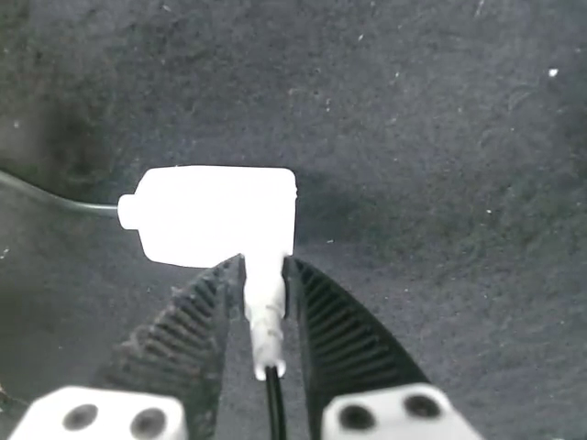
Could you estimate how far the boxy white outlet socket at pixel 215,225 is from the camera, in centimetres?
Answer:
13.5
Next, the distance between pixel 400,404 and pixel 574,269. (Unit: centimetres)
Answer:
10.6
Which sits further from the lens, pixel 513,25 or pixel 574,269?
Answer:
pixel 574,269
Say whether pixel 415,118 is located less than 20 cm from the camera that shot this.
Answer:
Yes.
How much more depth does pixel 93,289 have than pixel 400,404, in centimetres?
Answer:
9.3
